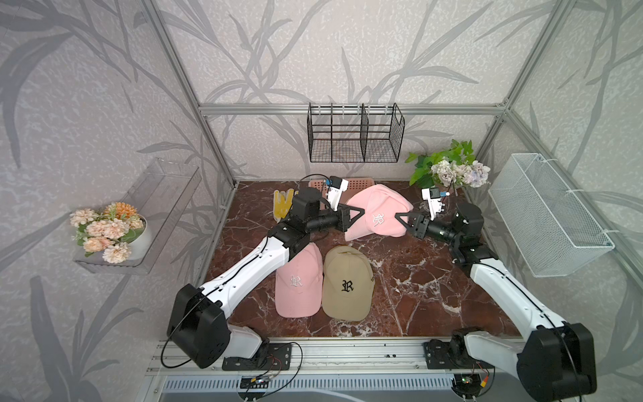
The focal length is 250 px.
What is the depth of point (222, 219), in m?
1.123
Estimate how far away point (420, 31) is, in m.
0.787
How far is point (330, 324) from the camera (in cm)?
81.1
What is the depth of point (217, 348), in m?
0.434
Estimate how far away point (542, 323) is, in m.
0.428
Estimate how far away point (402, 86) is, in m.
0.920
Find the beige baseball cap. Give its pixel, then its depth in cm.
(348, 283), 83.1 cm
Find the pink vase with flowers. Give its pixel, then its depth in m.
(451, 170), 0.852 m
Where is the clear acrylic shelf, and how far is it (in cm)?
(163, 194), 75.8 cm
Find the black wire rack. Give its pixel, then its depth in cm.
(335, 133), 105.8 cm
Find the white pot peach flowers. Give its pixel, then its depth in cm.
(119, 231), 51.8 cm
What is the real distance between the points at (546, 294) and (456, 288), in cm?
26.6
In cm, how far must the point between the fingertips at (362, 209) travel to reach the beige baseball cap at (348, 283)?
27.6
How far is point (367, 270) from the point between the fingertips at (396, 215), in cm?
23.8
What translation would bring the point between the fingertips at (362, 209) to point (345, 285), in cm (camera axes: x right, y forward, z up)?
-4.7, 9.5, -25.8
